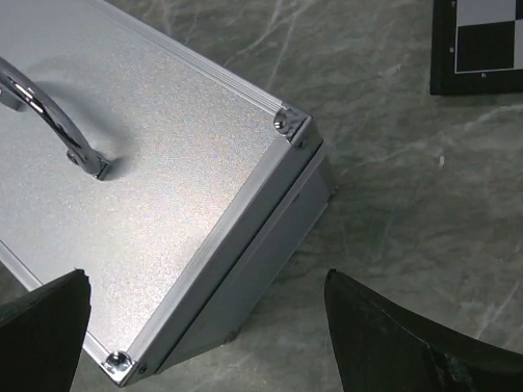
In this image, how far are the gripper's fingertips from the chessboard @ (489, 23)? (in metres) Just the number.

0.292

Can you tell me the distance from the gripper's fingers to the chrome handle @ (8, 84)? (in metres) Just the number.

0.135

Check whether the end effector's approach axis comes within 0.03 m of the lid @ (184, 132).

Yes

